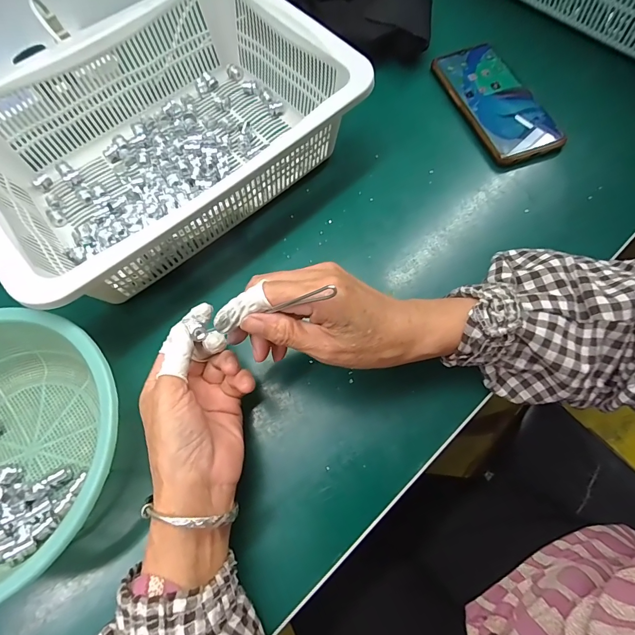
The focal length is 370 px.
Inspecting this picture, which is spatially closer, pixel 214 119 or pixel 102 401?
pixel 102 401

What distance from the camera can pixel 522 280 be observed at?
0.909ft

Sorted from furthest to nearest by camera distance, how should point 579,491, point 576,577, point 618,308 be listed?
point 579,491, point 576,577, point 618,308

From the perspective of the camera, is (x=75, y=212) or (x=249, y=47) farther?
(x=249, y=47)

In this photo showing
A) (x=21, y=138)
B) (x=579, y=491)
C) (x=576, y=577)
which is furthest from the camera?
(x=579, y=491)

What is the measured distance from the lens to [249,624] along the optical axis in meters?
0.226

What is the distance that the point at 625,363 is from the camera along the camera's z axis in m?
0.267

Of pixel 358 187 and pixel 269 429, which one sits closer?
pixel 269 429

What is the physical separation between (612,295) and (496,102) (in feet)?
0.850

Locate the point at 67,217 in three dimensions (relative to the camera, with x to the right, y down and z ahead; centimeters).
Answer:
(-25.0, -10.0, 37.3)

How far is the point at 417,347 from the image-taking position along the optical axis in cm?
24.4

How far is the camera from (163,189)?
359mm

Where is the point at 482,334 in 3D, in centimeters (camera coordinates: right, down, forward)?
(10.9, 1.1, 24.6)

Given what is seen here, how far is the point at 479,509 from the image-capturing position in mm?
475

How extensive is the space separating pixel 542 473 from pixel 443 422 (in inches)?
16.43

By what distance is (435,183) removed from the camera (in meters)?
0.378

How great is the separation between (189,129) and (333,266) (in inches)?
11.49

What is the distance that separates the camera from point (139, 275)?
31.0 centimetres

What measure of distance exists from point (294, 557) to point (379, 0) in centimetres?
56.8

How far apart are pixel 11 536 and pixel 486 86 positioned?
593 millimetres

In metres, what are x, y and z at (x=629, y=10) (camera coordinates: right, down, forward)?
(0.335, -0.329, 0.401)

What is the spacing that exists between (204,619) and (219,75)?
511 mm

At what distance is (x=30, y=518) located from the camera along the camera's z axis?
26.6 centimetres
